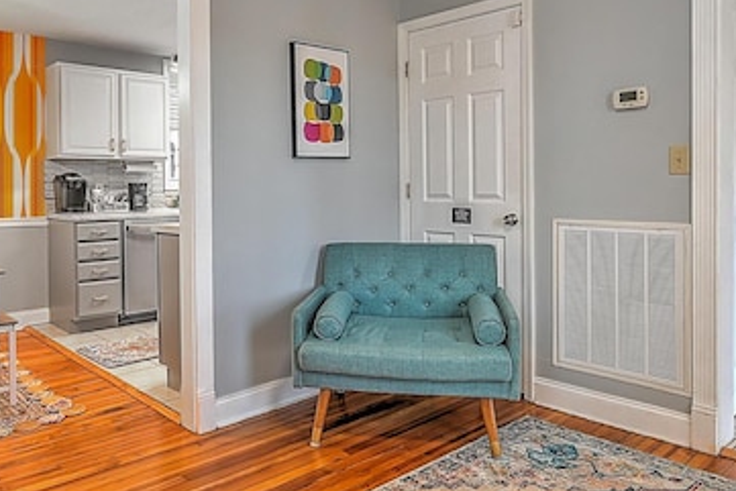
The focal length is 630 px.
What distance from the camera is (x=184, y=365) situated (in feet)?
9.82

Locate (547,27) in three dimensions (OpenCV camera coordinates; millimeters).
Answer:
(906, -1114, 3176)

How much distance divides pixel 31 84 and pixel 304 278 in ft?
10.9

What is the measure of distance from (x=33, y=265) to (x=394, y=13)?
3.64 m

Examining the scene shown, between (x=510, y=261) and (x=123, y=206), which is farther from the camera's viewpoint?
(x=123, y=206)

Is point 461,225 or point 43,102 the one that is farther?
point 43,102

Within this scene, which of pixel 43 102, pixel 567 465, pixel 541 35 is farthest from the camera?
pixel 43 102

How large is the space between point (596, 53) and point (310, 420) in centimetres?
225

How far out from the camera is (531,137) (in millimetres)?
3295

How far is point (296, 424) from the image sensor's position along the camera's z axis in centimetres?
310

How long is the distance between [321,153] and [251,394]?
131cm

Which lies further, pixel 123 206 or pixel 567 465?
pixel 123 206

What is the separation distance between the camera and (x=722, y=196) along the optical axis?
2.74 meters

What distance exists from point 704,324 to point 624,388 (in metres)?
0.50

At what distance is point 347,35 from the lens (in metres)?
3.54

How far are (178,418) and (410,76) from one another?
233cm

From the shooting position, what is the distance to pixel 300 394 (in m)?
3.47

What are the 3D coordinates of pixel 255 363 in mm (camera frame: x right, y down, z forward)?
(-578, 593, 3245)

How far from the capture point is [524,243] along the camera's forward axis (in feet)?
11.1

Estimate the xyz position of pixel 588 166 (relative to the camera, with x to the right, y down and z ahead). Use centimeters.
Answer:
(107, -40, 313)

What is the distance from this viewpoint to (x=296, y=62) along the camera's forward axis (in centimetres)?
325

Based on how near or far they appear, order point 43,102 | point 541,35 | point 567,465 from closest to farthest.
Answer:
point 567,465 → point 541,35 → point 43,102

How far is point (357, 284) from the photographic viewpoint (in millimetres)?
3344
